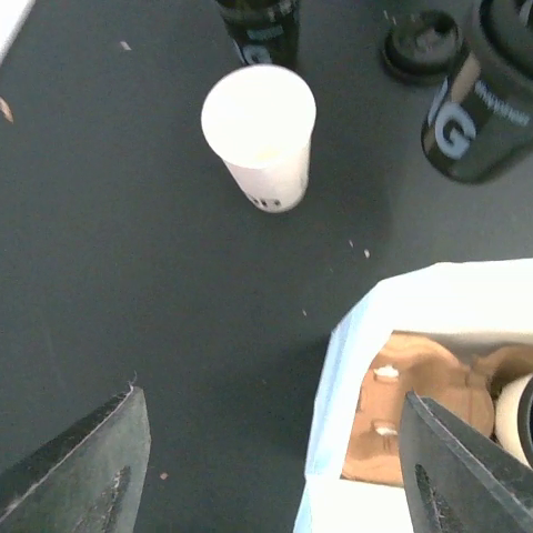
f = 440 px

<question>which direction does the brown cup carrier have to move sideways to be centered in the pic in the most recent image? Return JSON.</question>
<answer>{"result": "left"}</answer>
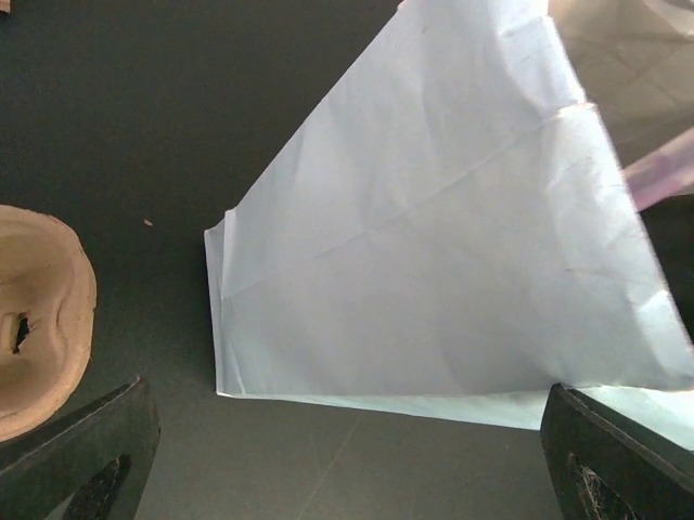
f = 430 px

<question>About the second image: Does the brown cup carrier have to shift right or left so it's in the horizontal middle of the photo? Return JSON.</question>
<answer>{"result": "right"}</answer>
